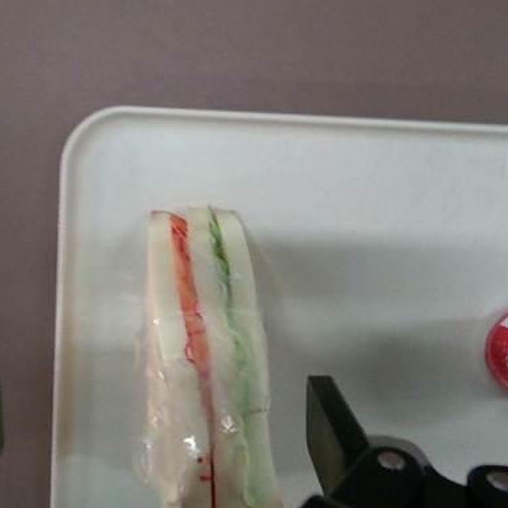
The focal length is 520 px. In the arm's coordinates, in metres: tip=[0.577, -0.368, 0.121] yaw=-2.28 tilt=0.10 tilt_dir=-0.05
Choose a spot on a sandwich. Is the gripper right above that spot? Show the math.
Sandwich: pixel (207, 363)
Where the gripper would land: (166, 311)
Gap right in the image ≈ 0.016 m
Gap up in the image ≈ -0.016 m
Image right, in the arm's axes = (cos(yaw), sin(yaw)) = (cos(-2.28), sin(-2.28)) = (-0.651, -0.759)
Image up, in the arm's axes = (-sin(yaw), cos(yaw)) = (0.759, -0.651)
Move = gap right × image right + gap up × image up = 0.016 × (-0.651, -0.759) + (-0.016) × (0.759, -0.651) = (-0.023, -0.002) m
New position = tip + move = (0.577, -0.368) + (-0.023, -0.002) = (0.554, -0.370) m
Length of the move = √((-0.023)² + (-0.002)²) = 0.023 m
Lined up (within 0.02 m)? 0.023 ≥ 0.02, so no
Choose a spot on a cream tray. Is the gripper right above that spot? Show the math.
Cream tray: pixel (399, 203)
Where the gripper would land: (166, 311)
Gap right in the image ≈ 0.117 m
Gap up in the image ≈ 0.037 m
Image right, in the arm's axes = (cos(yaw), sin(yaw)) = (cos(-2.28), sin(-2.28)) = (-0.651, -0.759)
Image up, in the arm's axes = (-sin(yaw), cos(yaw)) = (0.759, -0.651)
Move = gap right × image right + gap up × image up = 0.117 × (-0.651, -0.759) + 0.037 × (0.759, -0.651) = (-0.048, -0.113) m
New position = tip + move = (0.577, -0.368) + (-0.048, -0.113) = (0.529, -0.481) m
Length of the move = √((-0.048)² + (-0.113)²) = 0.123 m
Lined up (within 0.02 m)? 0.123 ≥ 0.02, so no
